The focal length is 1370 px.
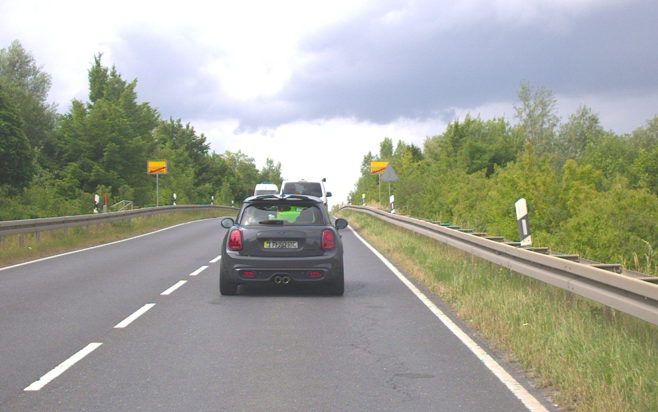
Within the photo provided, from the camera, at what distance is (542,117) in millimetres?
70570

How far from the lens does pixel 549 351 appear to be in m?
11.7

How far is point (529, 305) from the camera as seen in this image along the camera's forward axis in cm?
1496

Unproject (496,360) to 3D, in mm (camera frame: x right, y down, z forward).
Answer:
(1469, 1344, 12016)

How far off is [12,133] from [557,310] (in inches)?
1371

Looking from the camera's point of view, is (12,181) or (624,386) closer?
(624,386)

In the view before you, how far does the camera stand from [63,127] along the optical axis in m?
78.6

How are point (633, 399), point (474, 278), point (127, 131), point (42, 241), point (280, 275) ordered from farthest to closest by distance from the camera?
point (127, 131), point (42, 241), point (474, 278), point (280, 275), point (633, 399)

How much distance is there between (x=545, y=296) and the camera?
15940 millimetres

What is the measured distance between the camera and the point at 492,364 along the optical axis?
11764mm

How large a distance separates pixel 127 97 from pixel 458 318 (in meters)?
60.8

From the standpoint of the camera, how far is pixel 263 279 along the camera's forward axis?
1835 cm

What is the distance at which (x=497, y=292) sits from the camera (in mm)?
17208

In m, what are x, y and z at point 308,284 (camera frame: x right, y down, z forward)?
(-0.27, 1.04, 18.16)

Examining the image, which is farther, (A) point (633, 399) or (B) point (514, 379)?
(B) point (514, 379)

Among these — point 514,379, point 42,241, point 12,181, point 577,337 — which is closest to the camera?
point 514,379

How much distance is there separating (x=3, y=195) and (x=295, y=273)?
24.0 meters

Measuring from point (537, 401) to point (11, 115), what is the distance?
3920 cm

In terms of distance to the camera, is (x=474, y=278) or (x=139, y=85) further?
(x=139, y=85)

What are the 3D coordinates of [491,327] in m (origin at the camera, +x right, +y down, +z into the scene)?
(1.71, 1.27, 14.42)

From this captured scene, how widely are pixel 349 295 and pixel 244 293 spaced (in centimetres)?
142

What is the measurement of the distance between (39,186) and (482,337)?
37.9 metres

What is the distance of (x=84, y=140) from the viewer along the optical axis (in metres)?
73.0
